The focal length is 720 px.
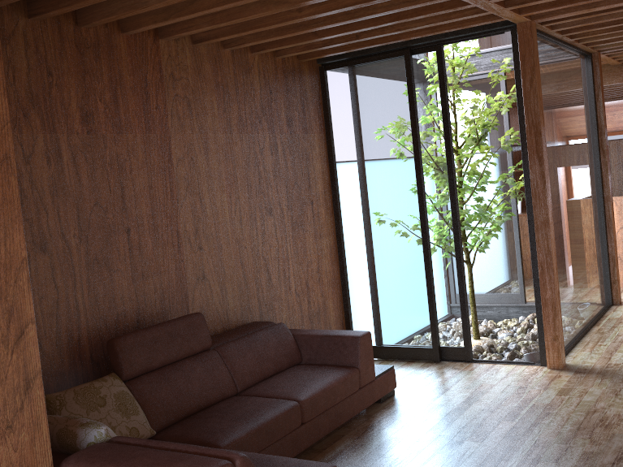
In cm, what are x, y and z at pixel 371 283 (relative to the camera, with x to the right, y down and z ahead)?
(46, 38, 547)

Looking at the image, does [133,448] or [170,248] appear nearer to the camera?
[133,448]

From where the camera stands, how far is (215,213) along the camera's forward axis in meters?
4.43

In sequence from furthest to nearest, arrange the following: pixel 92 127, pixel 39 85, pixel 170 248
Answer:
1. pixel 170 248
2. pixel 92 127
3. pixel 39 85

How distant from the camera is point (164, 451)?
2471 millimetres

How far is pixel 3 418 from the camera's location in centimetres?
231

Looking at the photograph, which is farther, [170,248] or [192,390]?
[170,248]

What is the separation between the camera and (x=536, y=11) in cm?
428

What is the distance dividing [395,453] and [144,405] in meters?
1.26

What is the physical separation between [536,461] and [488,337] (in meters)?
3.19

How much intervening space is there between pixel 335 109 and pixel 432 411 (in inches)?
94.7

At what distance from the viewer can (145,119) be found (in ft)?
13.1

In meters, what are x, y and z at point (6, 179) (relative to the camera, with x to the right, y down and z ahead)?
(-0.97, -0.17, 2.34)

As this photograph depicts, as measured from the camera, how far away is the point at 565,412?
12.9ft

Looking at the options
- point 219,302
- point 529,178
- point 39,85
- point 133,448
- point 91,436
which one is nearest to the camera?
point 133,448

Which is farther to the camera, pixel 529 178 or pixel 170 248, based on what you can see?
pixel 529 178

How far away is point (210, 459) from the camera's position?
7.68ft

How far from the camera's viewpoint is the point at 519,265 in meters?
6.92

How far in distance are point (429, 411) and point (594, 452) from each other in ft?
3.51

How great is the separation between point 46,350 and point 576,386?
301 centimetres

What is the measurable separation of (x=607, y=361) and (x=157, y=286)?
2.99 metres

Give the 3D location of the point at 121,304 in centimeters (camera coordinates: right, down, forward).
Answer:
(-98, 37, 380)

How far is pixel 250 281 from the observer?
468 cm
